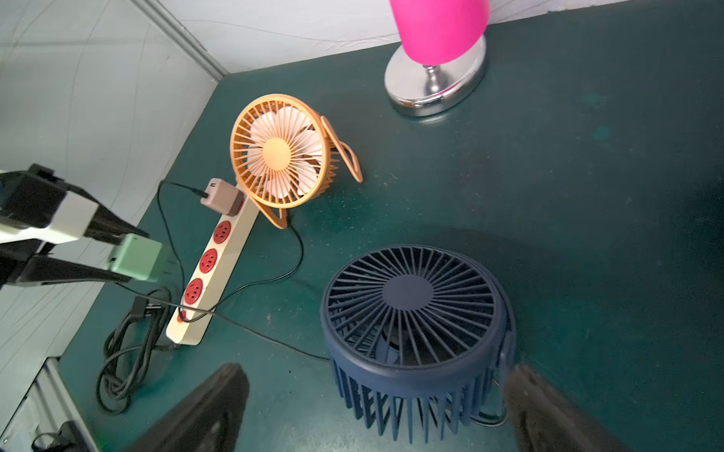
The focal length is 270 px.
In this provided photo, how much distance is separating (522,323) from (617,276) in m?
0.084

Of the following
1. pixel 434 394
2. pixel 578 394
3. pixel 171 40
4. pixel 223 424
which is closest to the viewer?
pixel 223 424

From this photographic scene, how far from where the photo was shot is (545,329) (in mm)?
232

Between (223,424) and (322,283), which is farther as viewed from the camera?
(322,283)

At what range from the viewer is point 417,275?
0.215m

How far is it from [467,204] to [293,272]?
0.243 metres

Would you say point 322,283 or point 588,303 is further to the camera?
point 322,283

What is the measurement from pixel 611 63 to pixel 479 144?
0.159m

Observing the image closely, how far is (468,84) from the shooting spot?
359mm

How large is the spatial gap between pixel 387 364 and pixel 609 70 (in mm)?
378

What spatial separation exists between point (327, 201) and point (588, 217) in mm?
310

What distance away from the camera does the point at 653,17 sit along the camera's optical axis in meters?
0.296

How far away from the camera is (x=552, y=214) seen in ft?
0.869

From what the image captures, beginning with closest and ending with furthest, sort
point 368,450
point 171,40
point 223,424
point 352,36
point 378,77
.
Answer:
point 223,424
point 368,450
point 378,77
point 352,36
point 171,40

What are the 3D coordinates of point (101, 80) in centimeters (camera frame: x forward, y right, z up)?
(57.9, -54.2, 28.3)

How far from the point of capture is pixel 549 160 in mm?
287

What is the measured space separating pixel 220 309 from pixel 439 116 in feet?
1.371

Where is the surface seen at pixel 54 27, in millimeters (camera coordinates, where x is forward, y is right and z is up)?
(517, -568, 341)

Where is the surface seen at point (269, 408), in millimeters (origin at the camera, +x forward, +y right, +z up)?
(318, -107, -198)

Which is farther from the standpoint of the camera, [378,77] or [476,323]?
[378,77]

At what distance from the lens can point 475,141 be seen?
1.103ft

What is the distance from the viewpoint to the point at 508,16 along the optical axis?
15.19 inches

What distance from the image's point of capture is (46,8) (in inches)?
19.94
